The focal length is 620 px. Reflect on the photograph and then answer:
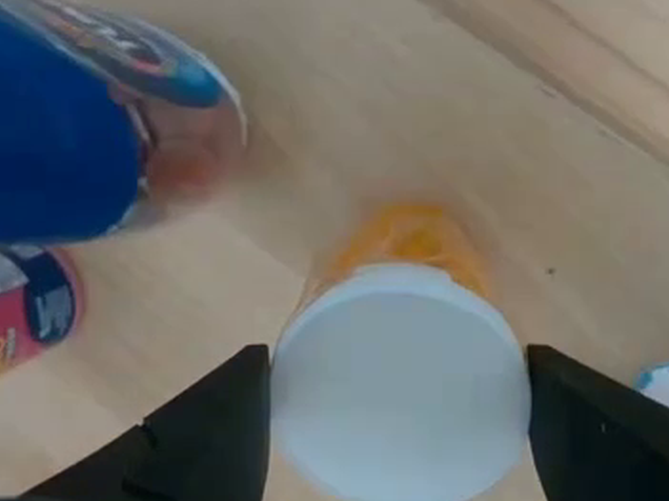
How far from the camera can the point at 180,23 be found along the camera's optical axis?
17.3 cm

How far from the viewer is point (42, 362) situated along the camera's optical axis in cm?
21.4

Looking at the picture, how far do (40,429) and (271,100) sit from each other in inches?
5.75

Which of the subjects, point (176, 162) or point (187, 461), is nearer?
point (187, 461)

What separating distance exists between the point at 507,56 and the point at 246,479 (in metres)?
0.121

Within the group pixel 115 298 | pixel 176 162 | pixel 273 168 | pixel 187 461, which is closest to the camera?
pixel 187 461

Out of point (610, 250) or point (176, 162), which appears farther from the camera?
point (610, 250)

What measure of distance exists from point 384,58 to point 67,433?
6.58 inches

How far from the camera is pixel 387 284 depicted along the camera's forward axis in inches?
4.08

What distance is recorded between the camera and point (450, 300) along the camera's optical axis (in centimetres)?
10.2

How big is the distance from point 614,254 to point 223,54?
0.117m

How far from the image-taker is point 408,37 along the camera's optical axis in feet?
0.523

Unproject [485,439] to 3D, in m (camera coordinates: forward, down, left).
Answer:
(0.106, 0.033, -0.026)

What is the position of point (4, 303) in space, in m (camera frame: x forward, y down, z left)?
(0.171, 0.015, 0.091)

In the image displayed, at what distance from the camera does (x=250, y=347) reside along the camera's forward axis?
4.09 inches

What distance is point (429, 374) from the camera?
105 mm

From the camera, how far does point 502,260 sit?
0.547ft
